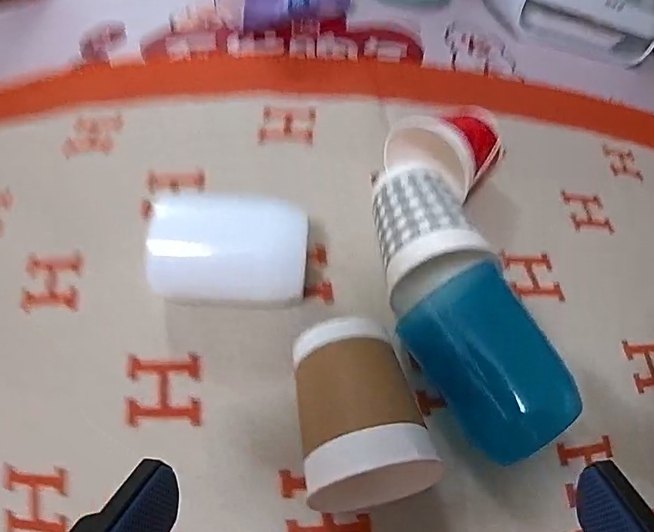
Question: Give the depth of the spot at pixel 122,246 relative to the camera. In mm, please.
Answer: 315 mm

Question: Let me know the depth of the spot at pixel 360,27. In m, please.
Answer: 0.514 m

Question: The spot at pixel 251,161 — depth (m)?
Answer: 0.368 m

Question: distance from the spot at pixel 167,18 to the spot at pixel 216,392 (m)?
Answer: 0.467 m

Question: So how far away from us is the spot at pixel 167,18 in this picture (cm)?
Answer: 50.2 cm

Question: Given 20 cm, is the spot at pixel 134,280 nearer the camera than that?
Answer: nope

